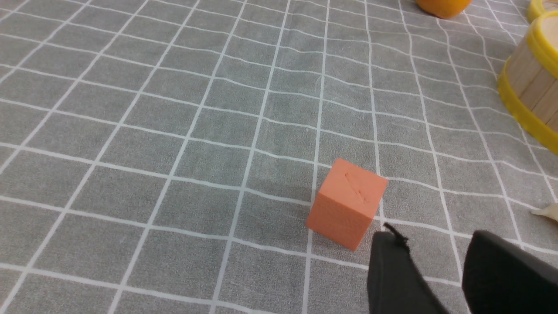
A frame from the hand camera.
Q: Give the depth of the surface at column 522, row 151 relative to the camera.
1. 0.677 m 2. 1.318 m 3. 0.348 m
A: 3
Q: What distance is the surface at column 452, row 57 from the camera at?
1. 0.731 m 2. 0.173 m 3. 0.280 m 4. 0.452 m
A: 4
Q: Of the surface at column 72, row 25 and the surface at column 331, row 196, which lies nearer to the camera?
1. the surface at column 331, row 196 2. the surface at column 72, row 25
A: 1
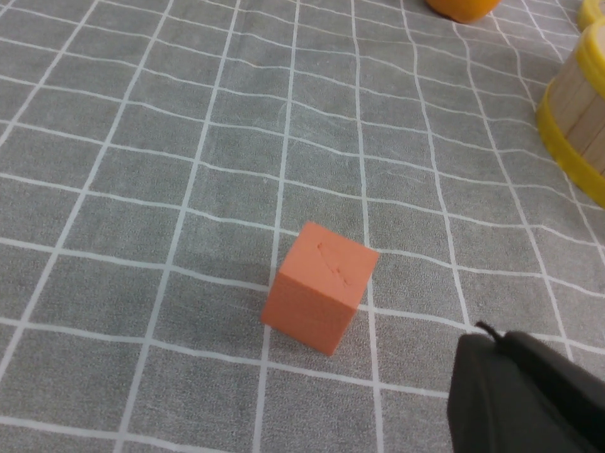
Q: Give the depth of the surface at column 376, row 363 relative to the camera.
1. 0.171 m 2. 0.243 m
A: 2
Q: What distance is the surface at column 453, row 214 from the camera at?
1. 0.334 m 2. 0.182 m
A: 1
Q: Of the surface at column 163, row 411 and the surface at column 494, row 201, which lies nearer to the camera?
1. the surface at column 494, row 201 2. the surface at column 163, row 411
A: 2
